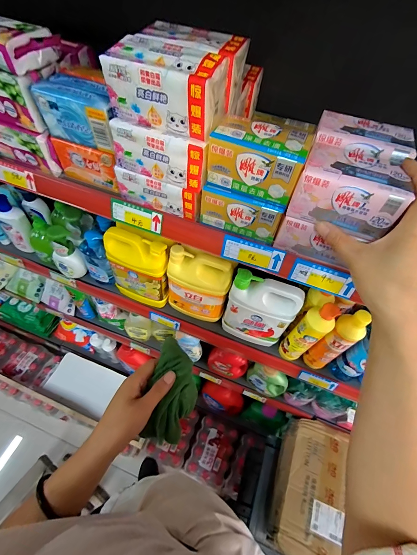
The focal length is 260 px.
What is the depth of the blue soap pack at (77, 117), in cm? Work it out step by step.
Edges: (39, 111), (111, 111)
Physical size: about 9.6 cm
Apparent size = 111 - 39 = 72 px
Distance from the camera = focal length * physical size / apparent size = 260 * 9.6 / 72 = 34.7 cm
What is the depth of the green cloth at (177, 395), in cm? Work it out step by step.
Edges: (177, 343), (140, 437)
Physical size: about 15.3 cm
Apparent size = sqrt((177 - 140)^2 + (437 - 343)^2) = 101 px
Distance from the camera = focal length * physical size / apparent size = 260 * 15.3 / 101 = 39.4 cm
